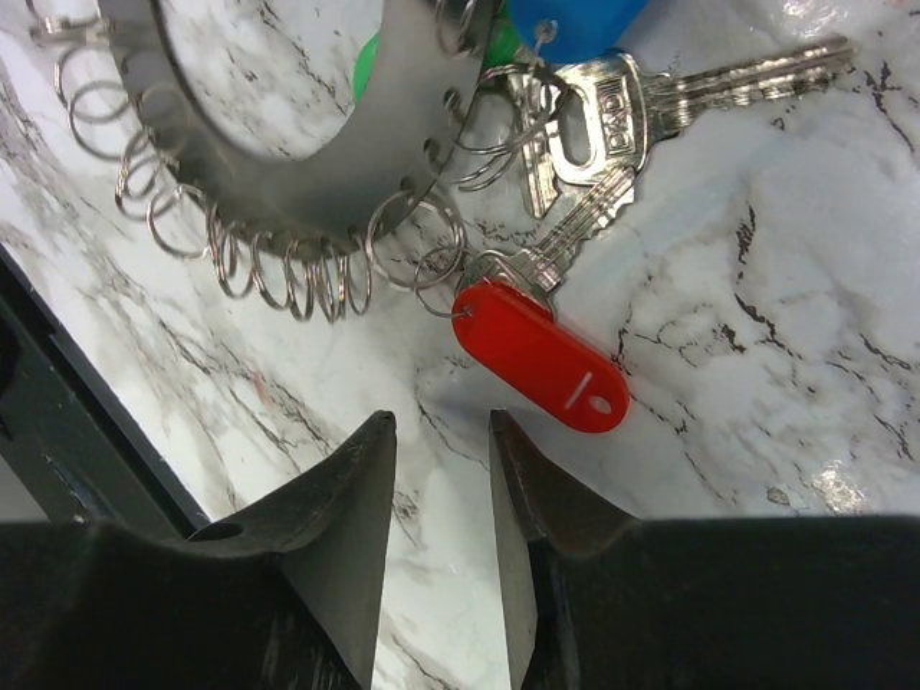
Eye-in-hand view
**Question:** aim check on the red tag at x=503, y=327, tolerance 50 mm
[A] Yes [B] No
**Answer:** [A]

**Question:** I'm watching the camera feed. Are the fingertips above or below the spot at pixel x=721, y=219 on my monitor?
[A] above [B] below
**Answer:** [B]

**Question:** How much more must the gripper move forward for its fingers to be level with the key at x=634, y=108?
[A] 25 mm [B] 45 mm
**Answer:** [A]

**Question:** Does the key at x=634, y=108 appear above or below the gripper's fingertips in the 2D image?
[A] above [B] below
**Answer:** [A]

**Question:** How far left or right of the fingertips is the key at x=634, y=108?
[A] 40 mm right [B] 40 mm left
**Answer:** [A]

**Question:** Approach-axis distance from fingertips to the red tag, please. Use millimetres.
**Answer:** 10 mm.

